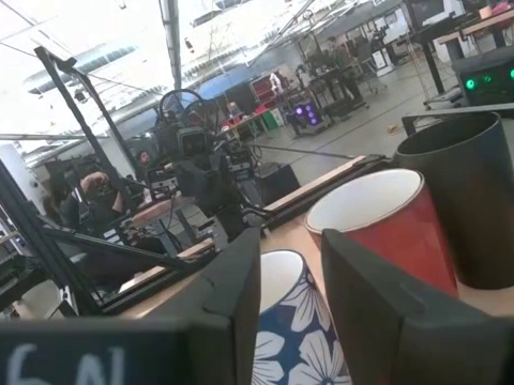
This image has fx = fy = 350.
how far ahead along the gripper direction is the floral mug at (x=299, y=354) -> About 7.4 cm.
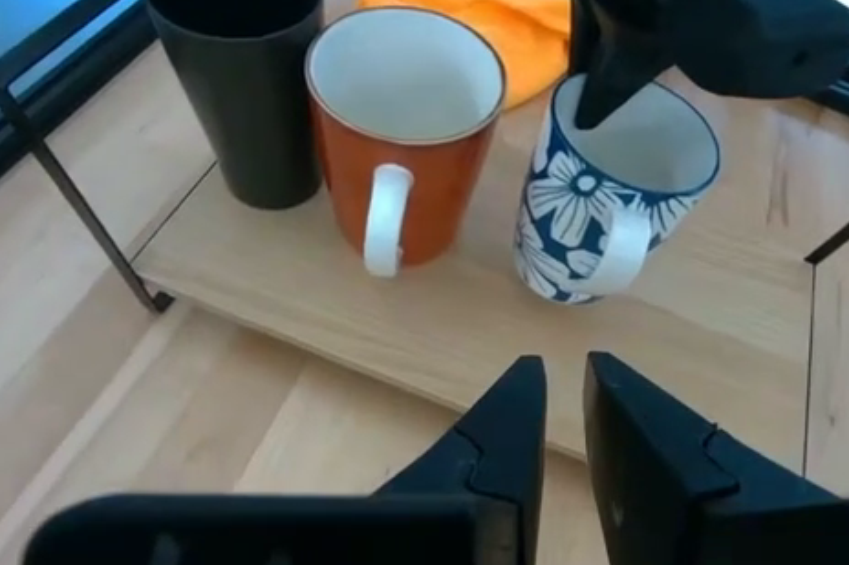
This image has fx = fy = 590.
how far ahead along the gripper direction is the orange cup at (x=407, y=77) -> About 23.4 cm.
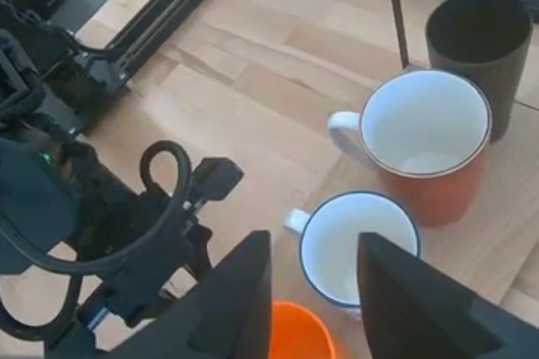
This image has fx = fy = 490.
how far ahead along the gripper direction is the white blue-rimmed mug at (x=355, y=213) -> About 22.9 cm.
